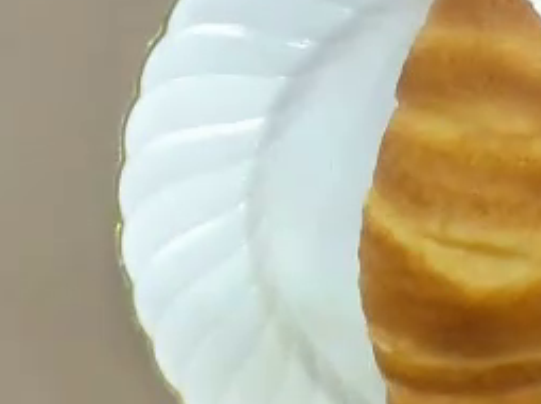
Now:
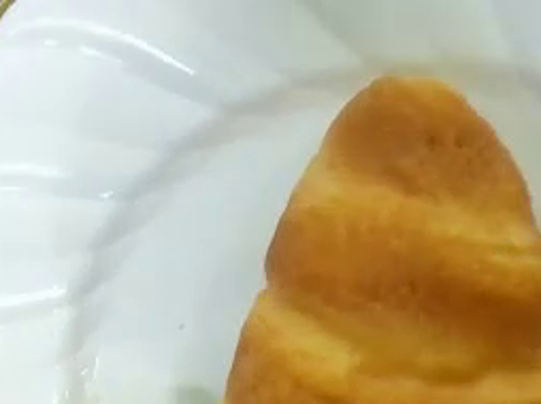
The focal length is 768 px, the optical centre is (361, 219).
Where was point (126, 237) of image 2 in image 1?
[296, 100]
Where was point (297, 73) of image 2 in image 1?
out of view
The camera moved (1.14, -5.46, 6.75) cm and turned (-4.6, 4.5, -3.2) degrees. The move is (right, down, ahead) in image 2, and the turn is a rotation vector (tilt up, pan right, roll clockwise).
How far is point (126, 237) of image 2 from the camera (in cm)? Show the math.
Same point in image 1: (296, 100)
Lens distortion: too large to triangulate
Estimated depth: about 13.7 cm
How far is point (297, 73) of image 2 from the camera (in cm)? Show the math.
Same point in image 1: out of view, so can't triangulate
Estimated depth: about 12.5 cm
